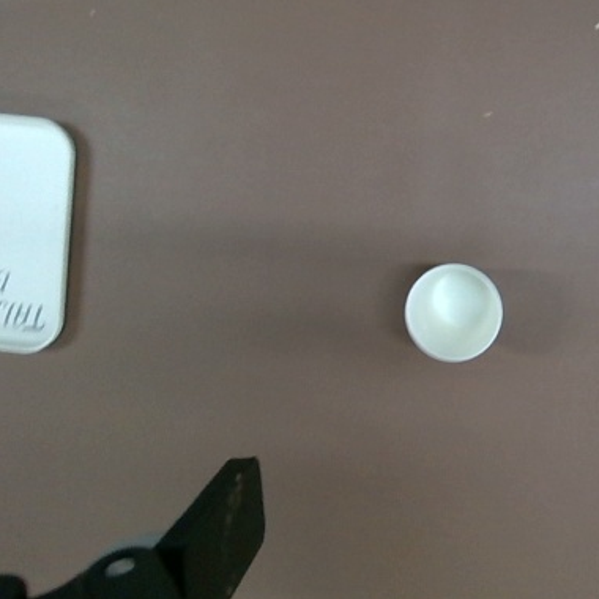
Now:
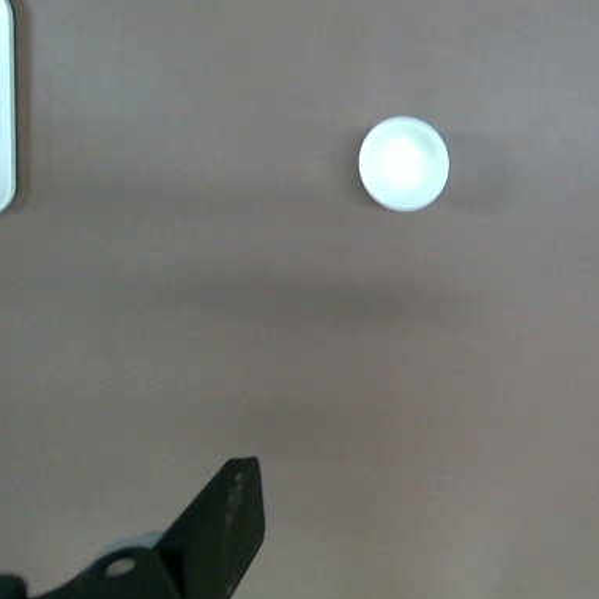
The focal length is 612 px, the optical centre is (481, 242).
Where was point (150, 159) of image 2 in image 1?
[195, 295]
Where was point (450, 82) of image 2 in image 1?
[503, 216]
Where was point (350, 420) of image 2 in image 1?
[391, 577]
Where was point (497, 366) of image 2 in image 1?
[553, 523]
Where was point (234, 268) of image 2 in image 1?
[274, 408]
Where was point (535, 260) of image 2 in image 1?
[595, 406]
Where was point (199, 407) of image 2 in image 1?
hidden
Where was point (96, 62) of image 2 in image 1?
[149, 197]
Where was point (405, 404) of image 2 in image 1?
[452, 562]
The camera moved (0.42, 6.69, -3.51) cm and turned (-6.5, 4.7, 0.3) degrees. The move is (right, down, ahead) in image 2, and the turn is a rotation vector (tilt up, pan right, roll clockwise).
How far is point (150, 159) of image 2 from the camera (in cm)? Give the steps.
In image 1: (195, 295)
Lens distortion: small
With the camera's turn undone = (195, 295) rotated by (6.5, -4.7, -0.3) degrees = (133, 228)
Disparity in y = 228 − 159 = 69 px
Pixels from centre = 228 − 242 = -14 px
Depth = (focal length × move down − pixels from centre × move ahead) ÷ disparity = (612 × 6.69 − (-14) × (-3.51)) ÷ 69 = (4094.28 − 49.14) ÷ 69 = 4045.14 ÷ 69 = 58.6 cm
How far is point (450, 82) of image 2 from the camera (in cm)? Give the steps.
In image 1: (503, 216)
Lens distortion: small
With the camera's turn undone = (503, 216) rotated by (6.5, -4.7, -0.3) degrees = (452, 146)
Disparity in y = 146 − 82 = 64 px
Pixels from centre = 146 − 242 = -96 px
Depth = (focal length × move down − pixels from centre × move ahead) ÷ disparity = (612 × 6.69 − (-96) × (-3.51)) ÷ 64 = (4094.28 − 336.96) ÷ 64 = 3757.32 ÷ 64 = 58.7 cm
